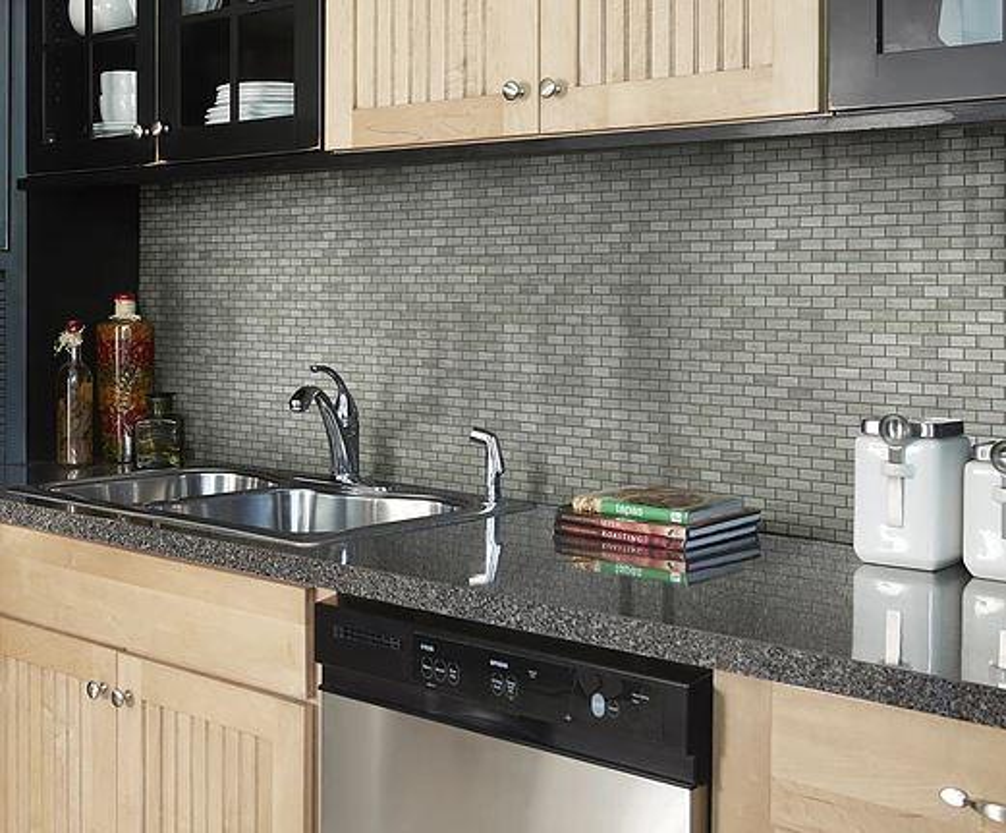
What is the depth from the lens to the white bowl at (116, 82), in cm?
290.4
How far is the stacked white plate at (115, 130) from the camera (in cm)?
293.2
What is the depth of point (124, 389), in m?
3.18
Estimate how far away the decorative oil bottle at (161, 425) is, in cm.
312.1
